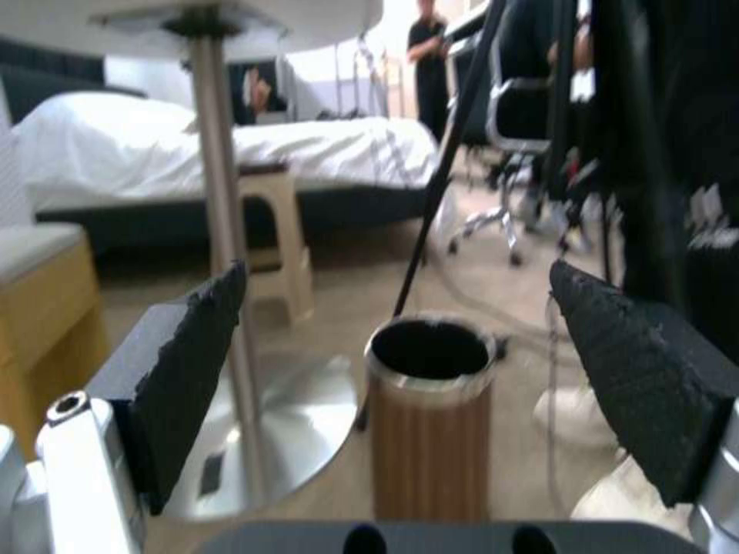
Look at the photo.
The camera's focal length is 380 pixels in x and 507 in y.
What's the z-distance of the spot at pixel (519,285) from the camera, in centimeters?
Estimated at 160.1 centimeters.

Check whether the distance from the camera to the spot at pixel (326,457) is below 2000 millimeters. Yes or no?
yes

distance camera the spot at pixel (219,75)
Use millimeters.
766 millimeters from the camera.

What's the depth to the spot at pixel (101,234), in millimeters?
2006 millimeters from the camera.

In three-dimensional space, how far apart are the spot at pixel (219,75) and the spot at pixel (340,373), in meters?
Close to 0.679 meters.

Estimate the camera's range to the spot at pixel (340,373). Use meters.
I'd say 1.132 meters.

